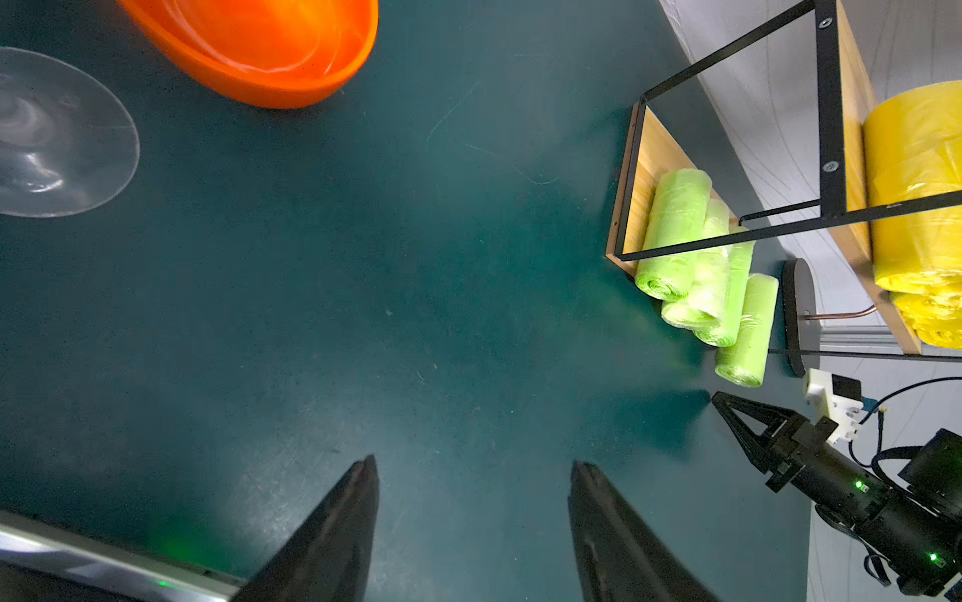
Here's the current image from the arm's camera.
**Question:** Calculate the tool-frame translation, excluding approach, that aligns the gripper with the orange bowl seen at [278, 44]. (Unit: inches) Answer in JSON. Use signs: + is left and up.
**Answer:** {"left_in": 4.4, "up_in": 4.7}

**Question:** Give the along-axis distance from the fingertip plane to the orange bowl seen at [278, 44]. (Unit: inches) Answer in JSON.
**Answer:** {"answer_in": 6.5}

